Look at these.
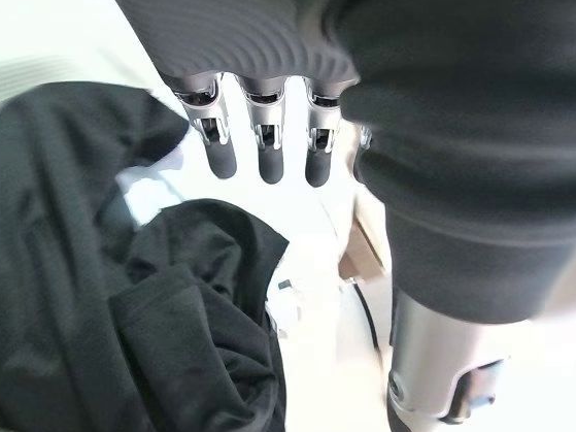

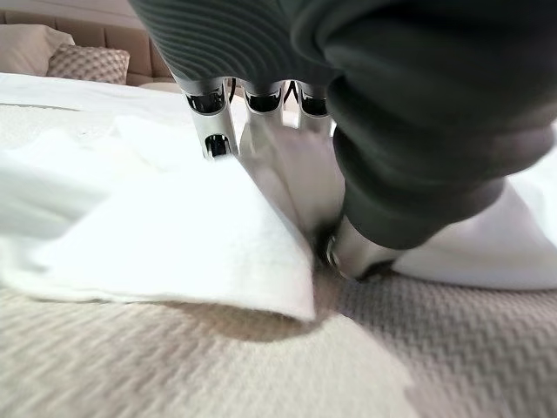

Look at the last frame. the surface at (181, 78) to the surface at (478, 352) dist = 0.12 m.
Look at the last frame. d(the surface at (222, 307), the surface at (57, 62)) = 1.32 m.
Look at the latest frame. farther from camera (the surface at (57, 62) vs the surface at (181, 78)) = The surface at (57, 62).
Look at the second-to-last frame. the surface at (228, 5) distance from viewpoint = 0.07 m.
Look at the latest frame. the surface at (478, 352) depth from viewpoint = 0.07 m.
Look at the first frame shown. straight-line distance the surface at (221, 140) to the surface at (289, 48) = 0.08 m.
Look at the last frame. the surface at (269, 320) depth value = 0.07 m.
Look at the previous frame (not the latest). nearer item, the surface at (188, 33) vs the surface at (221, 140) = The surface at (188, 33).
